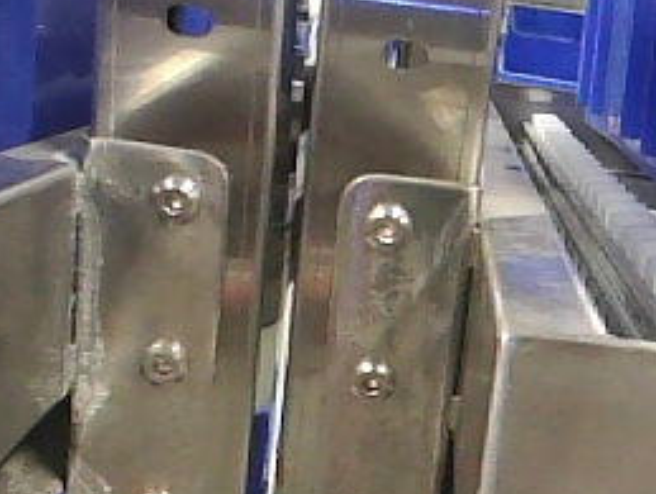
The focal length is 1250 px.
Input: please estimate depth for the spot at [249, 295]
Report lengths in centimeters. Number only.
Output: 34.7
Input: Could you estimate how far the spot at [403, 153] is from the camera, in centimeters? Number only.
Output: 33.6
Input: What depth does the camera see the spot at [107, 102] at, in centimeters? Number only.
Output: 33.4
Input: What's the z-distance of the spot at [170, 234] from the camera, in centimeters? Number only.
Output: 34.0
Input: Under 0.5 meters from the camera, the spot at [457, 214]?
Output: yes
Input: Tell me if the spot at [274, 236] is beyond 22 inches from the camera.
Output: no
